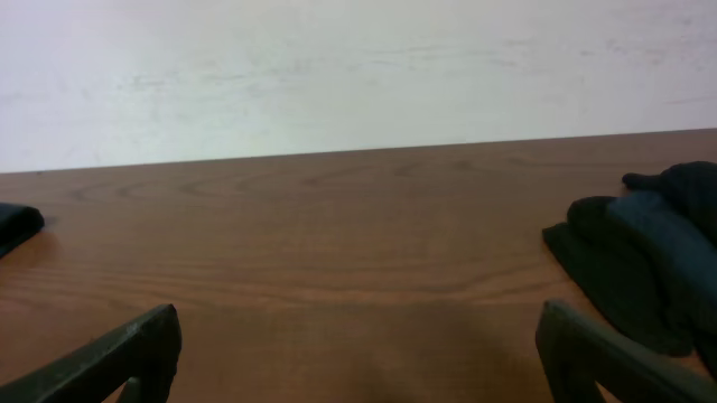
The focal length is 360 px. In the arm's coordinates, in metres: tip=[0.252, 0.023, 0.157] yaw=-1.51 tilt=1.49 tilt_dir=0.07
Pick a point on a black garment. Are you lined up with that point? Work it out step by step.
Black garment: at (686, 184)
Where the gripper would land if it went straight down: below the picture
Error right in the picture ~ 0.305 m
Error up in the picture ~ 0.248 m
Picture right, in the arm's axes = (cos(yaw), sin(yaw)) = (cos(-1.51), sin(-1.51)) = (0.061, -0.998)
Picture up, in the arm's axes = (-sin(yaw), cos(yaw)) = (0.998, 0.061)
Move = error right * picture right + error up * picture up = 0.305 * (0.061, -0.998) + 0.248 * (0.998, 0.061) = (0.266, -0.289) m
New position = tip + move = (0.252, 0.023) + (0.266, -0.289) = (0.518, -0.266) m
Length of the move = sqrt(0.266**2 + (-0.289)**2) = 0.393 m
Lined up (within 0.02 m)? 0.393 >= 0.02, so no
